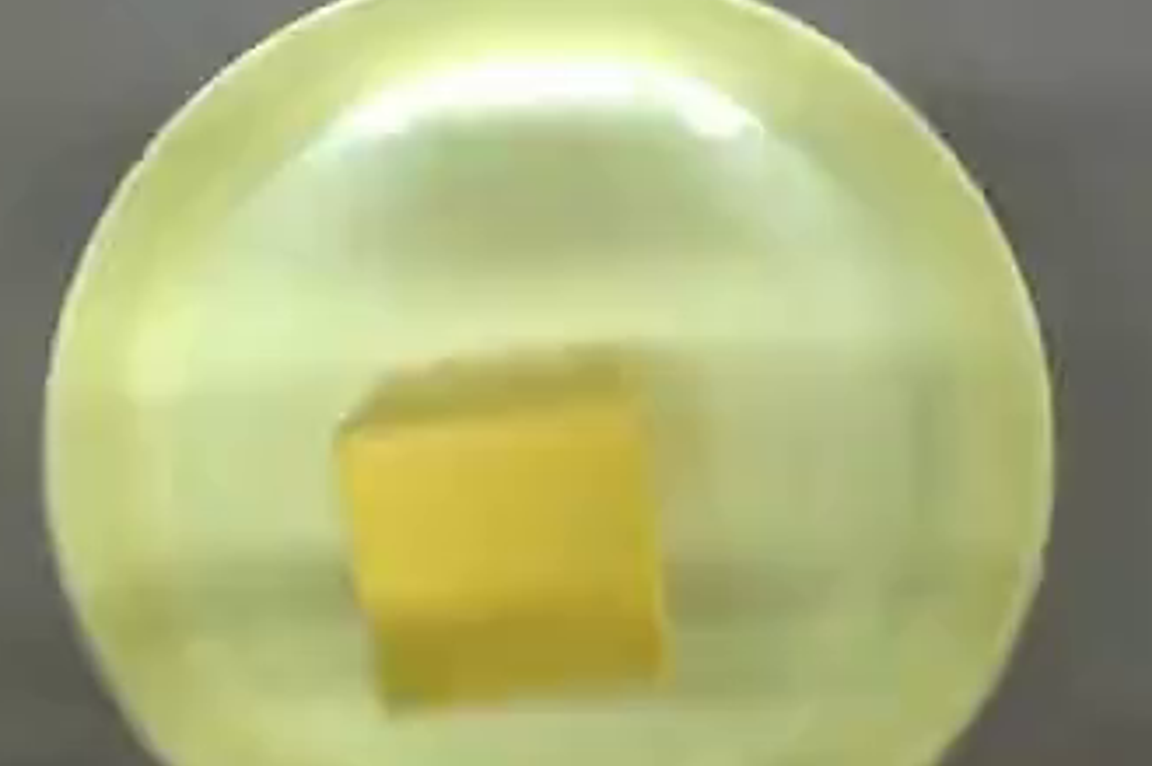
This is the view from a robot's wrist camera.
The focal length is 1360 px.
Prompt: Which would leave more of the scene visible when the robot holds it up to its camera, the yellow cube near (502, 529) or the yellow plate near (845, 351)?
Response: the yellow cube

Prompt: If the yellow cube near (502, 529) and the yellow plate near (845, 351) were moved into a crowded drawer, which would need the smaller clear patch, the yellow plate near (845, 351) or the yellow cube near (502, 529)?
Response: the yellow cube

